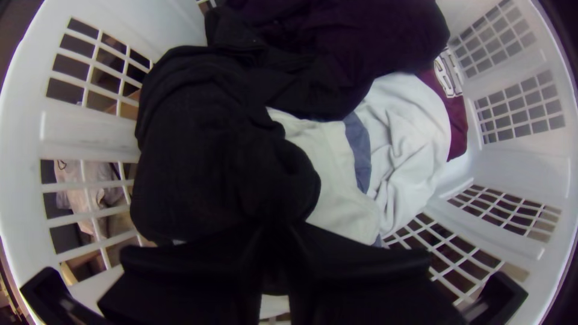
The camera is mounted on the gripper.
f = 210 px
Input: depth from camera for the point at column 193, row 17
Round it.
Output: 20 cm
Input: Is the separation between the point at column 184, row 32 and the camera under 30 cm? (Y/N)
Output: Y
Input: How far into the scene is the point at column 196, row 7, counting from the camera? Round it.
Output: 20 cm
